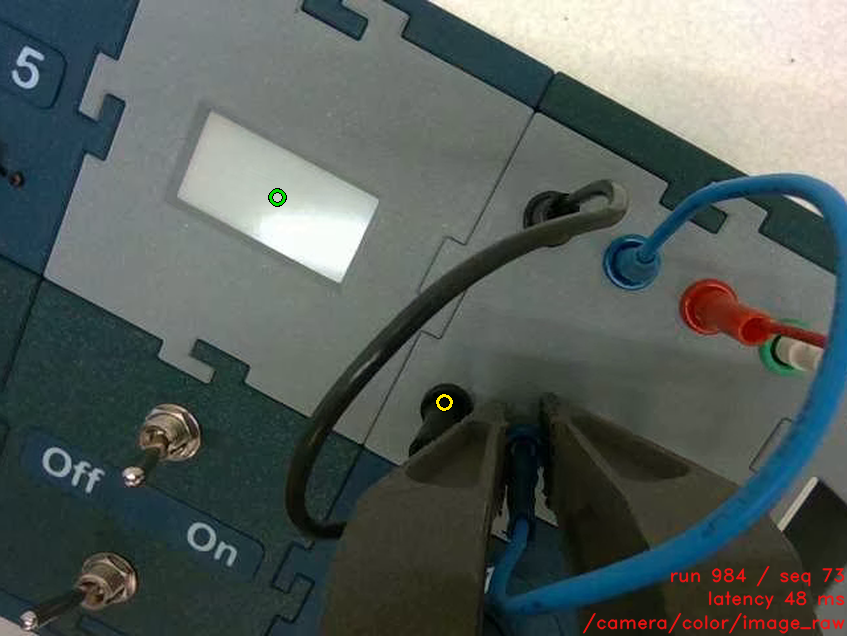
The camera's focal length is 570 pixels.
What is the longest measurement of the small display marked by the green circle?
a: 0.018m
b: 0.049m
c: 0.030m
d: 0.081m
b: 0.049m
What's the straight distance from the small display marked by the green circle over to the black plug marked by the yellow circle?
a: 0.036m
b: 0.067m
b: 0.067m
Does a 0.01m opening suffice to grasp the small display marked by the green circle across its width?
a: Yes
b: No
b: No
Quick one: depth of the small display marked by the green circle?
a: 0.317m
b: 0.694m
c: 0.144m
c: 0.144m
